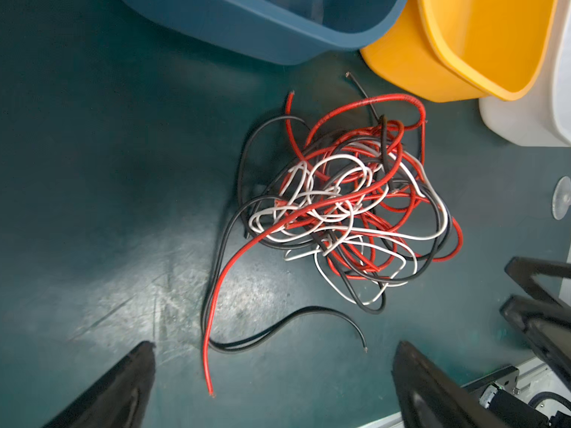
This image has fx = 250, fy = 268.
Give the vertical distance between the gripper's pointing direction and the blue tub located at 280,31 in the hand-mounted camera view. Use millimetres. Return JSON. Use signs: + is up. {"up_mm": 106}
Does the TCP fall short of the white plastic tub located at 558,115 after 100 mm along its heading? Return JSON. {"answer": true}
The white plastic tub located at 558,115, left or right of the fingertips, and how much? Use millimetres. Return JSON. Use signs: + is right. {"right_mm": 263}
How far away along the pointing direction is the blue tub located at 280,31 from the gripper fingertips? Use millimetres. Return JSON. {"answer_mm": 75}
